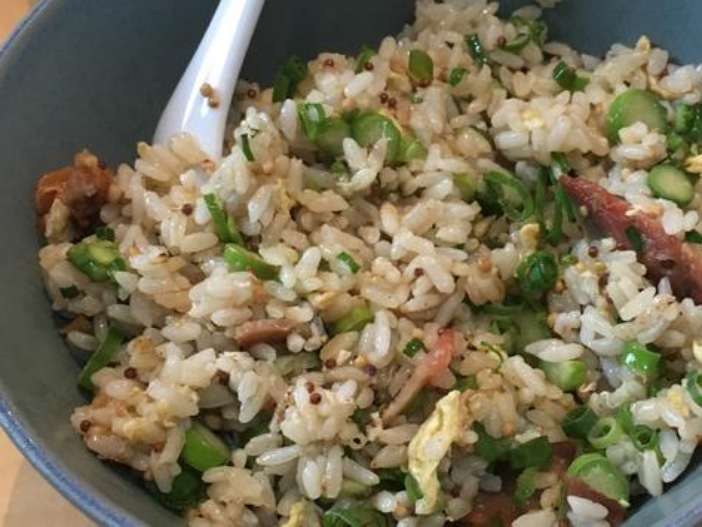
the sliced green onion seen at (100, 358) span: 1.4 centimeters
